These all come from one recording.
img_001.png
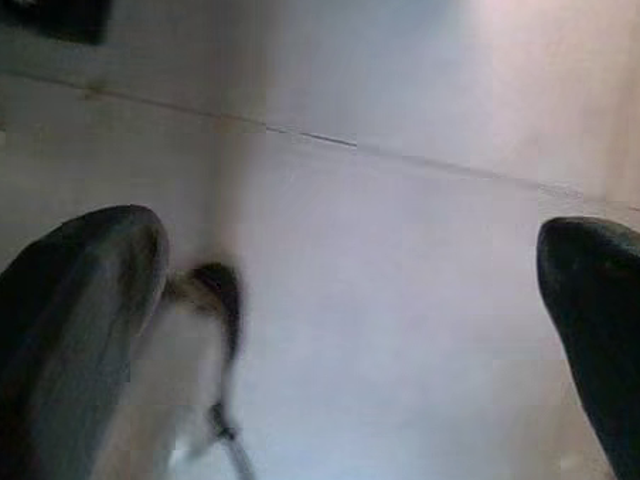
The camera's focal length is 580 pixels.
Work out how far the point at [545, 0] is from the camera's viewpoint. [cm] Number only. 62.6
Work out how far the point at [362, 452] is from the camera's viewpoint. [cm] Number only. 65.4
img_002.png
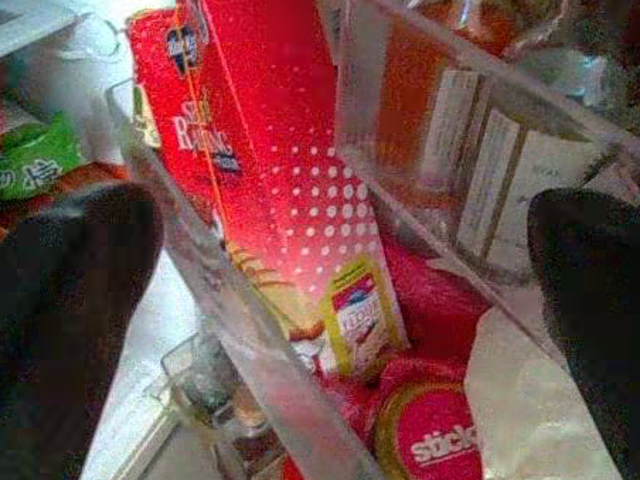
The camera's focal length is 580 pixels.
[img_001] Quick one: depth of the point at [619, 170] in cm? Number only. 63.6
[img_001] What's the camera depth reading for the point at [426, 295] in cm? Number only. 64.3
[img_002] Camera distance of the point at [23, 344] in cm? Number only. 6.1
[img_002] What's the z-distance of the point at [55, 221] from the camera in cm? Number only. 7.4
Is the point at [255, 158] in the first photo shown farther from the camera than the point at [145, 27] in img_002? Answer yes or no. yes
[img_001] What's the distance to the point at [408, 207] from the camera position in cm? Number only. 63.9
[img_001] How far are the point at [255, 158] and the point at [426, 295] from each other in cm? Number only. 24.2
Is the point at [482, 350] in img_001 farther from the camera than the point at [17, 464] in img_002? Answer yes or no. yes
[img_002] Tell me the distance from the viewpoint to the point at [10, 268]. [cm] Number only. 6.7
